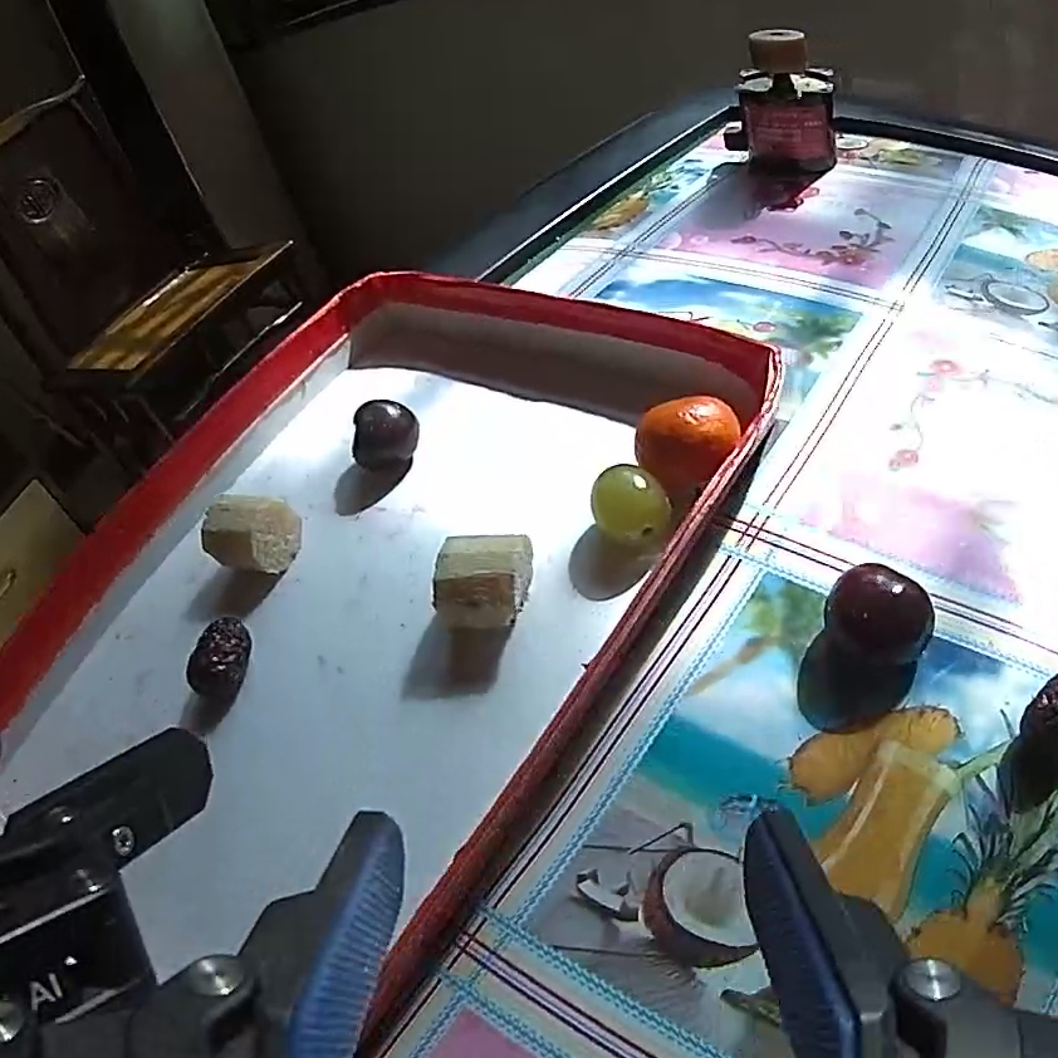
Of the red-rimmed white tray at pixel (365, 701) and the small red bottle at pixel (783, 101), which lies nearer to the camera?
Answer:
the red-rimmed white tray
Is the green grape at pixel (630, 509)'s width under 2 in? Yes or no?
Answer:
yes
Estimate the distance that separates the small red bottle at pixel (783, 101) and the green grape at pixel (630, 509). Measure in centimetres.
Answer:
approx. 31.8 cm
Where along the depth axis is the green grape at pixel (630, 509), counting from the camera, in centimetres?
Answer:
approx. 23.0 cm
